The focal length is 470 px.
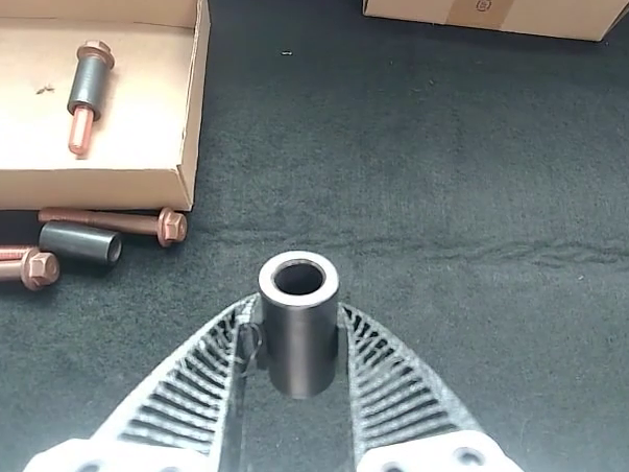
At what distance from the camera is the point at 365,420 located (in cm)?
8.8

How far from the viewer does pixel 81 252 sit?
0.242 meters

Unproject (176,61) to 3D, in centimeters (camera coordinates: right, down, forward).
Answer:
(-9.2, -11.6, 31.5)

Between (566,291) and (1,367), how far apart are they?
0.294 m

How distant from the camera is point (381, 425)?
86 millimetres

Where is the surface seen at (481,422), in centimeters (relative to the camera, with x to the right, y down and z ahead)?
(8.0, 9.0, 23.0)

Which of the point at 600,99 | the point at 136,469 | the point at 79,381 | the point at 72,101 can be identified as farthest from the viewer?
the point at 600,99

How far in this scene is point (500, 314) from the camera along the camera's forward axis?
10.10 inches

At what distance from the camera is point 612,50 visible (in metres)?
0.364

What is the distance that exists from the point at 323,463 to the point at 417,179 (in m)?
0.168

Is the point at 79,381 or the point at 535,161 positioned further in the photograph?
the point at 535,161

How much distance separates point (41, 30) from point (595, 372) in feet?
1.288

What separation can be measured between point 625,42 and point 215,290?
0.367 m

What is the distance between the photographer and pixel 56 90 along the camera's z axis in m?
0.295

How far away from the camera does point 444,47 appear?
13.70 inches

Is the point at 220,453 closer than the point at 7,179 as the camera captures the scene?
Yes

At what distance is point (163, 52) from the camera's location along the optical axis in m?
0.317

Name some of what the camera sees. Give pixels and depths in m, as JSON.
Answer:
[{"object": "dark sleeve", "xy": [297, 324], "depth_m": 0.111}, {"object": "bolt", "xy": [114, 220], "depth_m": 0.252}]
